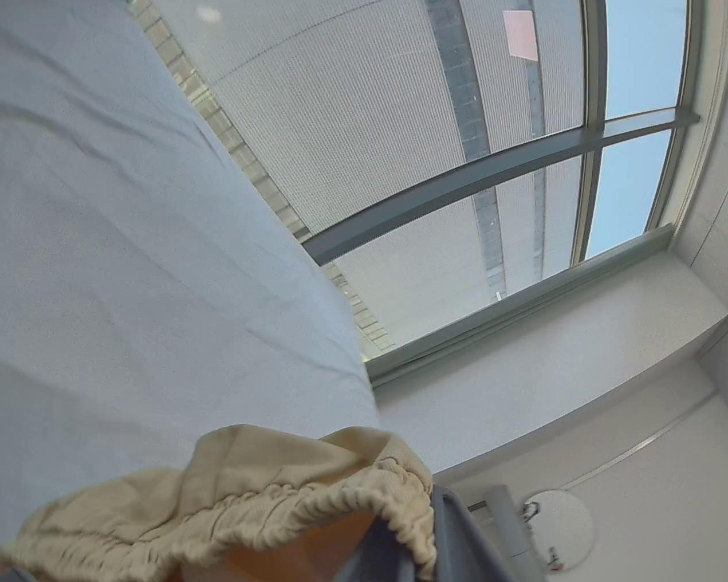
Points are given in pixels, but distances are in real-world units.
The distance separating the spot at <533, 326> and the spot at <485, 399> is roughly 0.64 m.
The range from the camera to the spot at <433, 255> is 1.65 m.
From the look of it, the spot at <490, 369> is 1.83 m from the camera.
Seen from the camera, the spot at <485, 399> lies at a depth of 1.73 m.
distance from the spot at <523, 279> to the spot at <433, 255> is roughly 0.85 m
